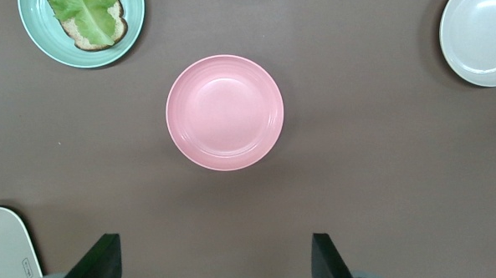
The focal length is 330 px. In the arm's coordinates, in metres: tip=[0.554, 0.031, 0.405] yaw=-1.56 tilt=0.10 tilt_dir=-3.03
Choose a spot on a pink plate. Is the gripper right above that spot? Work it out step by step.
Pink plate: at (225, 111)
Going straight down, the gripper lands at: (229, 110)
Error right in the picture ≈ -0.006 m
Error up in the picture ≈ -0.002 m
Picture right, in the arm's axes = (cos(yaw), sin(yaw)) = (cos(-1.56), sin(-1.56)) = (0.011, -1.000)
Picture up, in the arm's axes = (-sin(yaw), cos(yaw)) = (1.000, 0.011)
Move = error right × picture right + error up × picture up = -0.006 × (0.011, -1.000) + (-0.002) × (1.000, 0.011) = (-0.002, 0.006) m
Target = tip + move = (0.554, 0.031) + (-0.002, 0.006) = (0.552, 0.037) m
Length of the move = √((-0.002)² + 0.006²) = 0.006 m
Lined up (within 0.02 m)? 0.006 < 0.02, so yes
